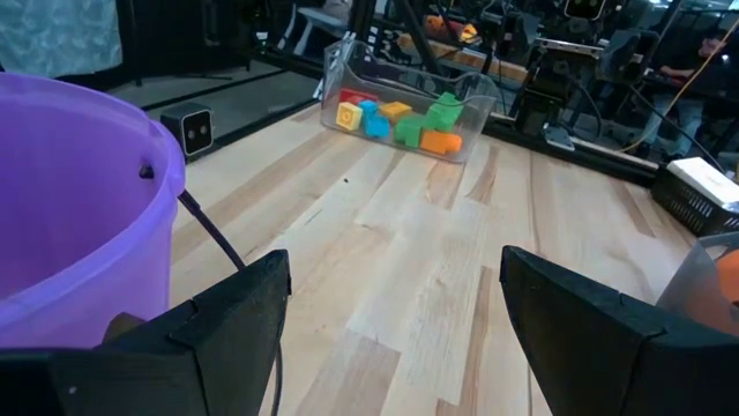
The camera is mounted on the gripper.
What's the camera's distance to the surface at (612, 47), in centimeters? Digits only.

45.5

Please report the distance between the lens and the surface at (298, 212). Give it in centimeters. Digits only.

37.1

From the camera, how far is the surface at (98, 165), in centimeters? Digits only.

19.0

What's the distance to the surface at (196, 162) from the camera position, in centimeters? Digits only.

40.6

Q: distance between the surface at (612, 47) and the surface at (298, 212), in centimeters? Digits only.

42.7

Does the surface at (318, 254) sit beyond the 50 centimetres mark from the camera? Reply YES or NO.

NO.

